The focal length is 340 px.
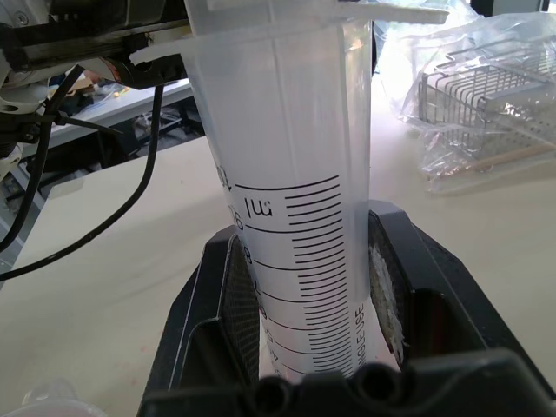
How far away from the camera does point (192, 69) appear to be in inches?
2.56

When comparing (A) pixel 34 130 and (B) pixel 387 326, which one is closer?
(B) pixel 387 326

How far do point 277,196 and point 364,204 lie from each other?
22 millimetres

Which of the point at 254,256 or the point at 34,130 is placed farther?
the point at 34,130

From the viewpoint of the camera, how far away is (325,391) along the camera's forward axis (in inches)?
2.33

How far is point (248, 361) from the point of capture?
0.232 feet

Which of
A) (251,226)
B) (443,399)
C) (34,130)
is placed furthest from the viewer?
(34,130)

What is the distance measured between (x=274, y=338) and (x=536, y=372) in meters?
0.060

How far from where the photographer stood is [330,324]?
0.089 meters

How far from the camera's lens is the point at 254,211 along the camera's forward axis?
0.241 ft

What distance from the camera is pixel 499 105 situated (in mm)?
324

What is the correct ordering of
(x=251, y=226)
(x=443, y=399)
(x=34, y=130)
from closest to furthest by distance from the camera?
(x=443, y=399)
(x=251, y=226)
(x=34, y=130)

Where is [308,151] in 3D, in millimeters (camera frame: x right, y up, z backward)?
(7, 11, -65)

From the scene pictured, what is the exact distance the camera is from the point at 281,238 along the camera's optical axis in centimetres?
7.4

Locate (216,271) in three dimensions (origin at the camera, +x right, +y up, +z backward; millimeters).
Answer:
(-12, -13, -72)

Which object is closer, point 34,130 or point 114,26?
point 114,26

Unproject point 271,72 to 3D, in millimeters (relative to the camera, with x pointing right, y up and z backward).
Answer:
(0, 24, -60)

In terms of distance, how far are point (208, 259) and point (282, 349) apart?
0.040m

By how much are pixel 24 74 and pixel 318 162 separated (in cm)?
19.7

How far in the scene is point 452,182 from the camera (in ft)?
1.119

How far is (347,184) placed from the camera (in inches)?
2.80

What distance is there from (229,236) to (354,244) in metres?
0.030
